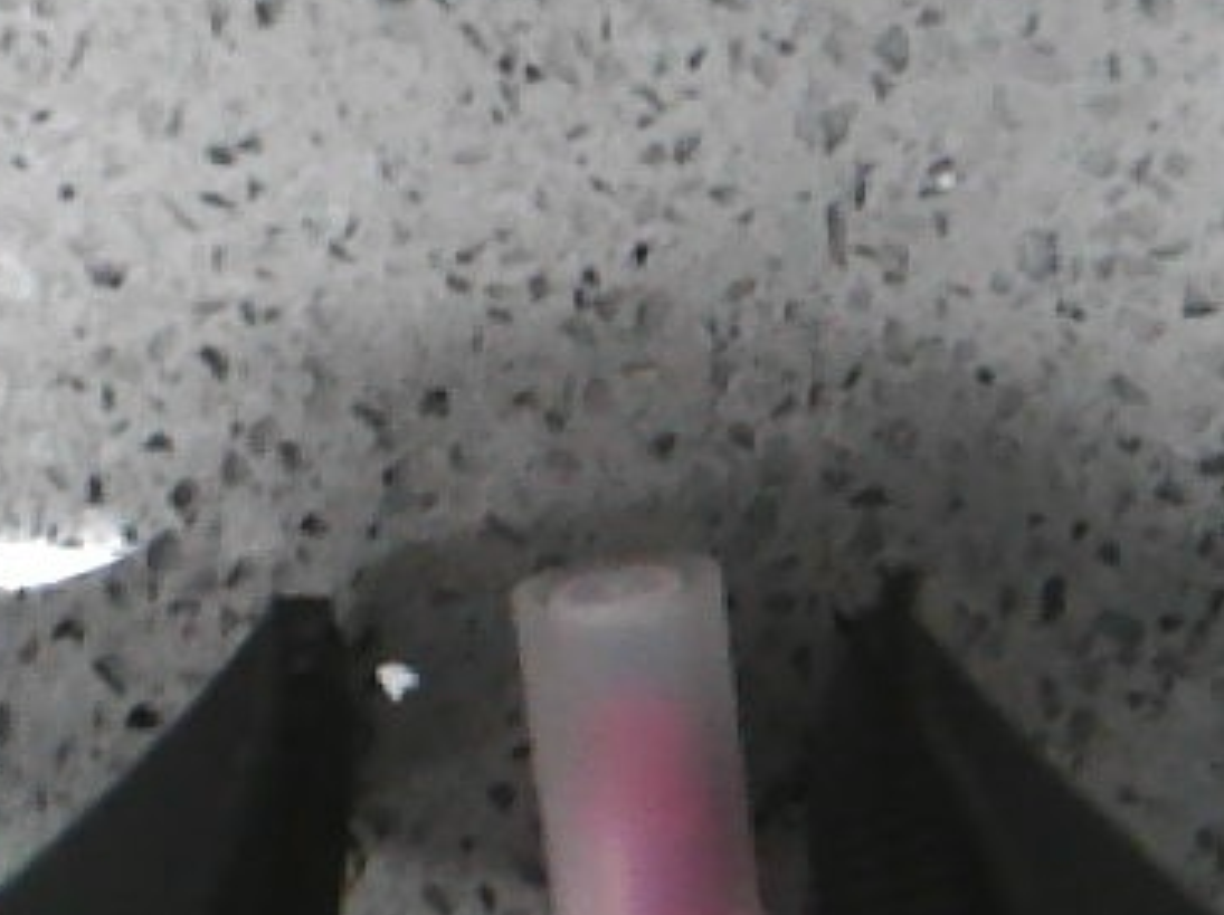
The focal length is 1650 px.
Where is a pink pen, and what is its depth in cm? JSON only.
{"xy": [618, 641], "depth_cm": 11.3}
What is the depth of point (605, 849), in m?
0.115
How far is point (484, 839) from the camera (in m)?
0.125
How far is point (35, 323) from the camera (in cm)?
12.3
